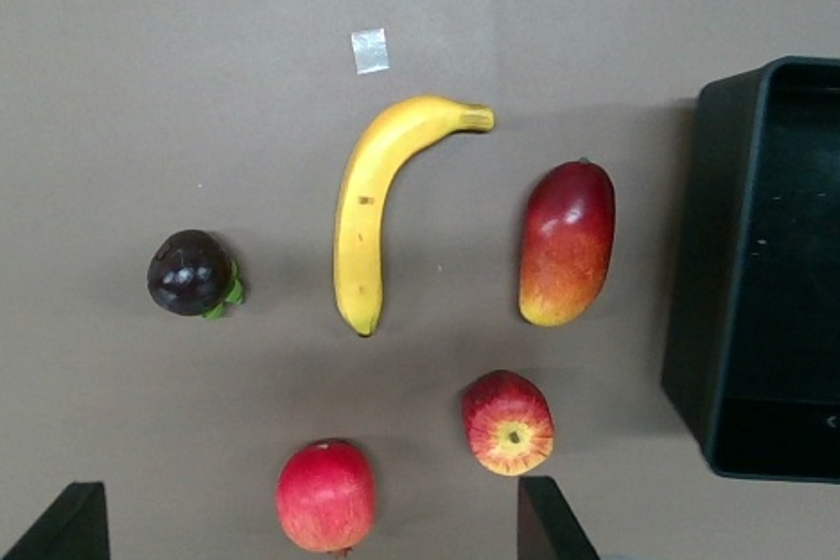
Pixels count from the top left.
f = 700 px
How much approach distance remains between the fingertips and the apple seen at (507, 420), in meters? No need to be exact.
0.32

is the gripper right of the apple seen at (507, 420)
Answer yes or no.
no

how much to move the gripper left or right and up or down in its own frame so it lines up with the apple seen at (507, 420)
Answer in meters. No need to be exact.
right: 0.11; down: 0.10

